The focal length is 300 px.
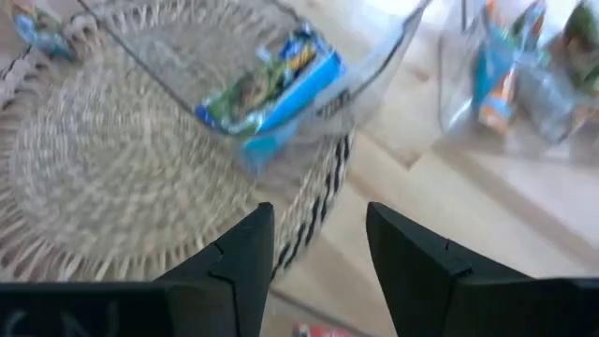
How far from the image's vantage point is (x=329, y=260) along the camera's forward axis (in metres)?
0.224

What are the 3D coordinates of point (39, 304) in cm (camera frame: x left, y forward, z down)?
(3.0, 3.5, 1.6)

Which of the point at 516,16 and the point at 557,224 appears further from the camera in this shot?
the point at 516,16

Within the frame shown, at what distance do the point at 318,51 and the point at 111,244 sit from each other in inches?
9.17

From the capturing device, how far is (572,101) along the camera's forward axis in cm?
22.8

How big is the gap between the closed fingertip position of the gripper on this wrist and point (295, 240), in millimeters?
125

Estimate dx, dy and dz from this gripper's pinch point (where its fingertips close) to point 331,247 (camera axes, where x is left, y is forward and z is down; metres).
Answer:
(-0.015, 0.119, 0.042)

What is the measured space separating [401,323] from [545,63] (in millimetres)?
266

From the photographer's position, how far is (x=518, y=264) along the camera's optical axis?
0.213 metres

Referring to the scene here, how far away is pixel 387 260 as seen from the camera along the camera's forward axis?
0.287 feet

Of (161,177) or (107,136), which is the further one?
(107,136)

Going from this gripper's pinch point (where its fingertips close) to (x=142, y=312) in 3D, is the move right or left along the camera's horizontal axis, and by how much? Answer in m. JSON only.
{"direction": "left", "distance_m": 0.029}

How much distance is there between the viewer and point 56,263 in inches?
9.19

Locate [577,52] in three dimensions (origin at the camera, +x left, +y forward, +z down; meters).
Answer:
(-0.231, 0.250, -0.093)

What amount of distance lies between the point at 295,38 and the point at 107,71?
0.200 meters

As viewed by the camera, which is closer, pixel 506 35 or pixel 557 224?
pixel 557 224

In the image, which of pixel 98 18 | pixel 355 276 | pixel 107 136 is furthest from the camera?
pixel 98 18

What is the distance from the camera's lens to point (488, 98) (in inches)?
9.34

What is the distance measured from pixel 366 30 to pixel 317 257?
23.2 cm

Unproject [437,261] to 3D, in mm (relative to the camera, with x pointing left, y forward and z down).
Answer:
(-30, 65, 20)

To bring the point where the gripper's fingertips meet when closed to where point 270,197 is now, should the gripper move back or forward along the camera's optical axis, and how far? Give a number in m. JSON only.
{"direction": "forward", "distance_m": 0.135}

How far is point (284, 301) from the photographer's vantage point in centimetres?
21.5

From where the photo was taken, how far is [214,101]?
0.251 m

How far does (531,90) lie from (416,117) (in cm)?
8.6

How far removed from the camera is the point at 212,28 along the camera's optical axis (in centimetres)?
32.7

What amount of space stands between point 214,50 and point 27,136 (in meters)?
0.196

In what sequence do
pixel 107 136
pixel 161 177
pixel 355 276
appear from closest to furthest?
pixel 355 276, pixel 161 177, pixel 107 136
